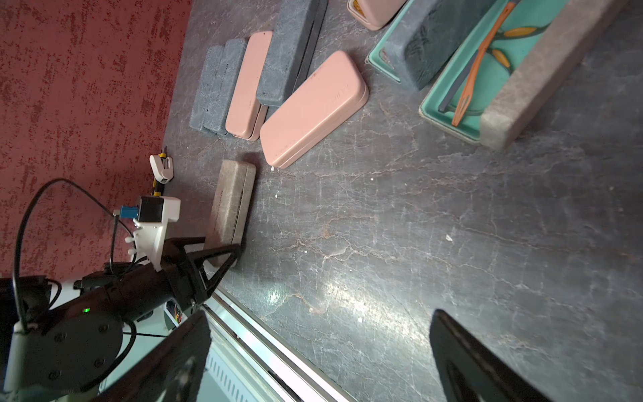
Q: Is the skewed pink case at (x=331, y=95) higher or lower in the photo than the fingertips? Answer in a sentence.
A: The skewed pink case at (x=331, y=95) is higher in the photo.
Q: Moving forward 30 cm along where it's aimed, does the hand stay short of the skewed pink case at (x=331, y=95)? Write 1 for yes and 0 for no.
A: 0
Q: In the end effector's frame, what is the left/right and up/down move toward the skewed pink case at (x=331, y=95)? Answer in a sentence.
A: To line the gripper up with the skewed pink case at (x=331, y=95) in its own frame, it should move 0.014 m to the right and 0.069 m up.
